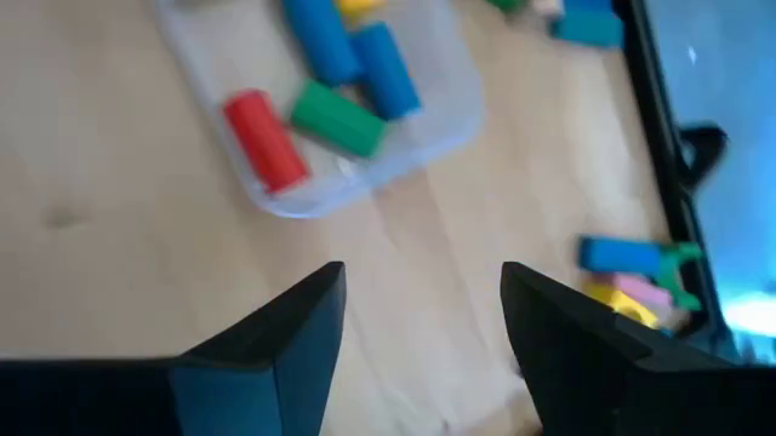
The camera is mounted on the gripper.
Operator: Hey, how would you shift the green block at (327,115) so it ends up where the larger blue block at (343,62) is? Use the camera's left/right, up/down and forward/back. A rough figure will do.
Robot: right by 9 millimeters; up by 35 millimeters; forward by 3 millimeters
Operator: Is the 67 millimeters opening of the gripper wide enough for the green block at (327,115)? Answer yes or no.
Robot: yes
